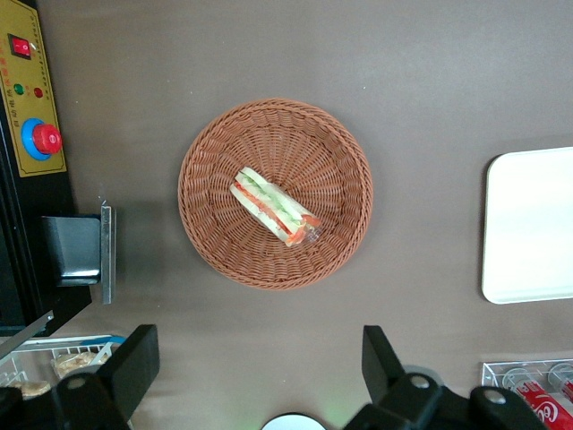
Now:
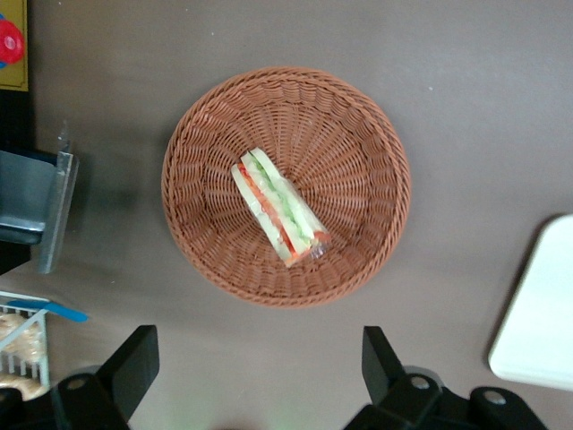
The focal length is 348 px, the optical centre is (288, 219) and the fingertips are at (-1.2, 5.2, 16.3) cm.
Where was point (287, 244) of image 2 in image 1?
[284, 229]
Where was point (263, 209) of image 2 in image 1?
[260, 209]
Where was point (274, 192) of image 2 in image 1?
[265, 194]
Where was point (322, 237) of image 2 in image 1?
[312, 221]
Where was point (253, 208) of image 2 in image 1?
[253, 211]
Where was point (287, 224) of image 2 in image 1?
[280, 214]
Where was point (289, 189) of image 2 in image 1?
[276, 190]
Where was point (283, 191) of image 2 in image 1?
[272, 192]
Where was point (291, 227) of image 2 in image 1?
[283, 216]
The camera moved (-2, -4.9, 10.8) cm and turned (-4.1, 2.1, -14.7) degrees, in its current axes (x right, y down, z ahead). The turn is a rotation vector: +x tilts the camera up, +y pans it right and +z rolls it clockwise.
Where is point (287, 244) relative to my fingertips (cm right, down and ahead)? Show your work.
Same point in image 1: (284, 229)
Lens distortion: small
Without the rotation = (284, 229) rotated by (4.1, -2.1, 14.7) degrees = (272, 201)
Disparity in y = 201 − 244 = -43 px
Pixels from centre = 201 − 219 = -18 px
Depth = (focal length × move down − pixels from centre × move ahead) ÷ disparity = (348 × (-4.9) − (-18) × 10.8) ÷ (-43) = (-1705.2 − (-194.4)) ÷ (-43) = -1510.8 ÷ (-43) = 35.1 cm
Right of the camera = (x − centre x) × depth ÷ focal length = (287 − 288) × 35.1 ÷ 348 = -0.1 cm
Down from the camera = (y − centre y) × depth ÷ focal length = (244 − 219) × 35.1 ÷ 348 = 2.5 cm
Offset = (right, down, depth) − fingertips = (-0.1, 2.5, 35.1) − (-1.2, 5.2, 16.3) = (1.1, -2.7, 18.8) cm
Is that point where the fingertips would close? no
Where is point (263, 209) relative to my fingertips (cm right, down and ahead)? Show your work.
Same point in image 1: (260, 209)
Lens distortion: small
Without the rotation = (260, 209) rotated by (4.1, -2.1, 14.7) degrees = (254, 176)
Disparity in y = 176 − 209 = -33 px
Pixels from centre = 176 − 219 = -43 px
Depth = (focal length × move down − pixels from centre × move ahead) ÷ disparity = (348 × (-4.9) − (-43) × 10.8) ÷ (-33) = (-1705.2 − (-464.4)) ÷ (-33) = -1240.8 ÷ (-33) = 37.6 cm
Right of the camera = (x − centre x) × depth ÷ focal length = (263 − 288) × 37.6 ÷ 348 = -2.7 cm
Down from the camera = (y − centre y) × depth ÷ focal length = (209 − 219) × 37.6 ÷ 348 = -1.1 cm
Offset = (right, down, depth) − fingertips = (-2.7, -1.1, 37.6) − (-1.2, 5.2, 16.3) = (-1.5, -6.3, 21.3) cm
Is that point where the fingertips would close? no
